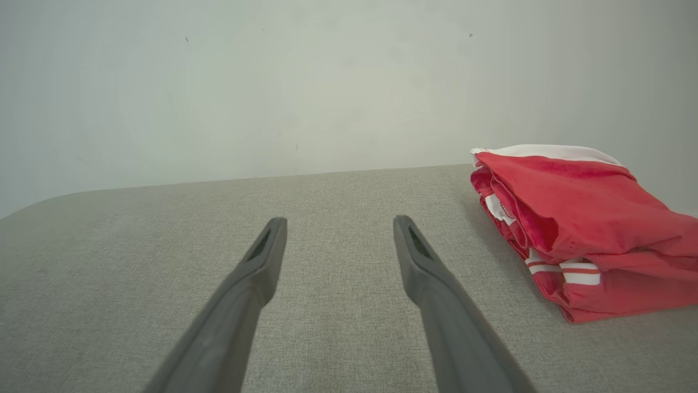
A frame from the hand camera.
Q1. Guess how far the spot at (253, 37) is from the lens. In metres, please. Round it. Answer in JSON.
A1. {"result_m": 0.52}

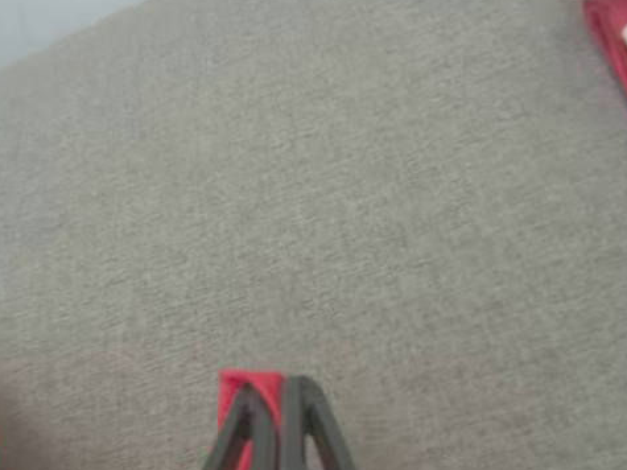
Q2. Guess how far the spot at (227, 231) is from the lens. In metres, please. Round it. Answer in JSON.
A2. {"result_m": 0.24}

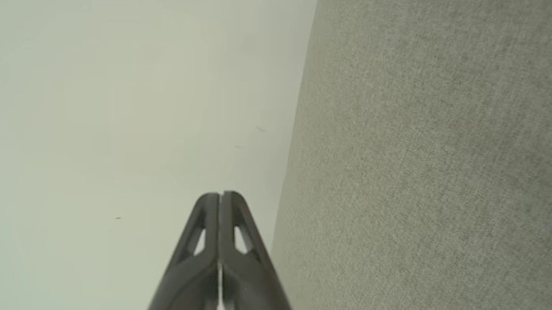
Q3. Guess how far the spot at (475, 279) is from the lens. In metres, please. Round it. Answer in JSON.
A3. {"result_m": 0.18}

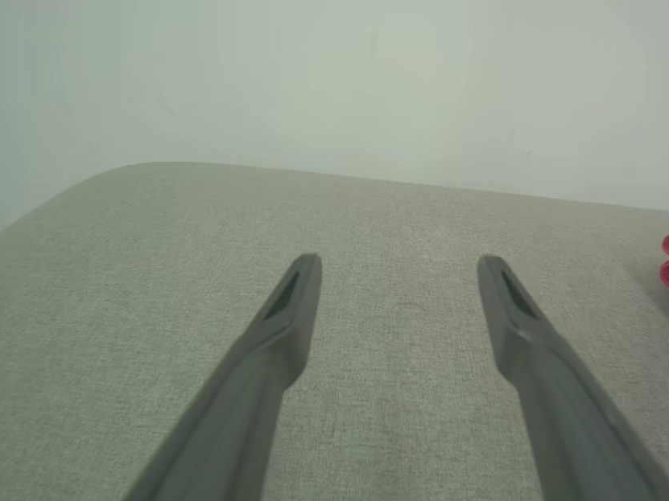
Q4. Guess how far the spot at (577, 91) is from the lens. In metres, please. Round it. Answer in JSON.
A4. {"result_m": 0.55}

